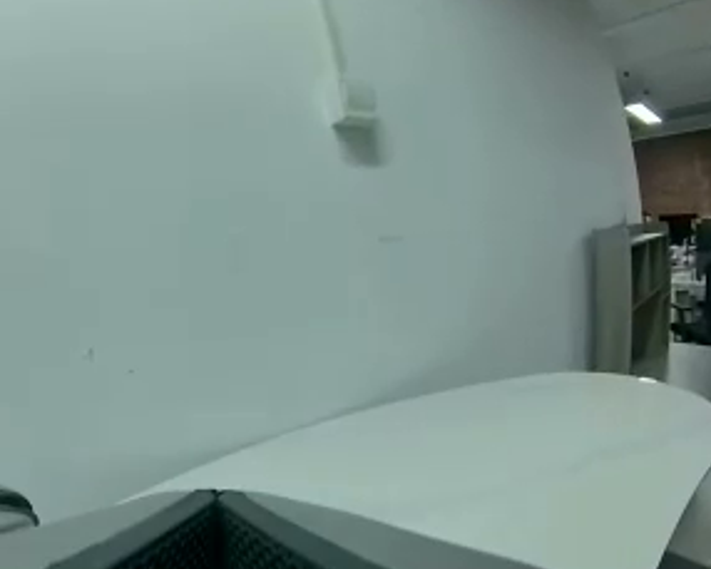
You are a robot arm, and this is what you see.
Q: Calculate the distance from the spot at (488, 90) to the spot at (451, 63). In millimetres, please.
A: 153 millimeters.
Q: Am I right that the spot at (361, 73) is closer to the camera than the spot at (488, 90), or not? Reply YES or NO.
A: YES.
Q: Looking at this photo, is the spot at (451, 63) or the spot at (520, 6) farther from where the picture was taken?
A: The spot at (520, 6).
